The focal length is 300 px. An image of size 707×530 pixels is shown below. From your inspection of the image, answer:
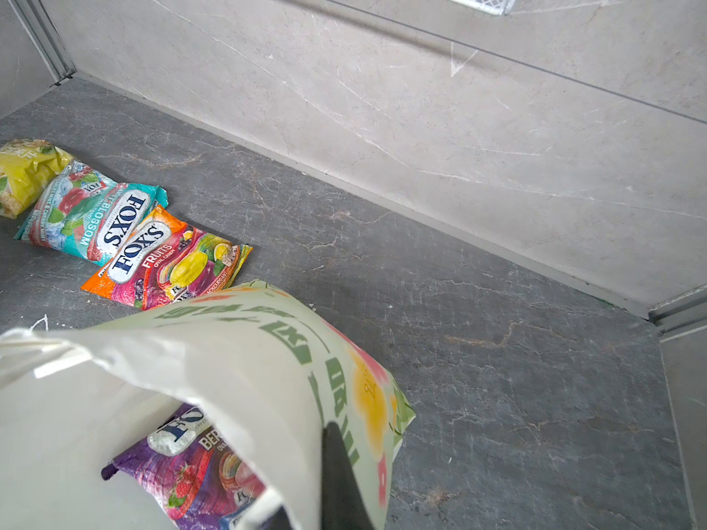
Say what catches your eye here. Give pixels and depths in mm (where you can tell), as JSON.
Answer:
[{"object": "paper bag", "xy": [238, 358]}, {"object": "purple packet", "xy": [191, 458], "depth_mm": 214}]

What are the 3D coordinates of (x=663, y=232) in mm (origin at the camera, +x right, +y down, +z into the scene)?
(388, -39, 416)

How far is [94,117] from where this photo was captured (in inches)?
19.45

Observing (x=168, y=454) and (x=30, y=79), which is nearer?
(x=168, y=454)

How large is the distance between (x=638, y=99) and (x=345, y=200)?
346mm

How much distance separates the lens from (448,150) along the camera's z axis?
0.428m

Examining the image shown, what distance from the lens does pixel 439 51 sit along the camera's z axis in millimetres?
348

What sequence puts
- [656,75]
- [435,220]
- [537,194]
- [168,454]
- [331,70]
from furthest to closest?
[435,220] > [537,194] > [331,70] > [656,75] > [168,454]

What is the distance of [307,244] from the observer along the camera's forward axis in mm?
438

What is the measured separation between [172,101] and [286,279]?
0.420 metres

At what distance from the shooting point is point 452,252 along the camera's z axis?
47.9 cm

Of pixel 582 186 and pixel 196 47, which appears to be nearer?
pixel 582 186

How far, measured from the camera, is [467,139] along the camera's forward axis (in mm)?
407

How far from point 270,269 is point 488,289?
318 mm

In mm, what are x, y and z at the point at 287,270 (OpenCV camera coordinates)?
(-94, 7, 411)

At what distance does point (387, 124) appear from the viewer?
0.431 meters

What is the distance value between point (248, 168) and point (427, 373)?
15.96 inches

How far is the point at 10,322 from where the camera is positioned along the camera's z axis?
1.021 feet
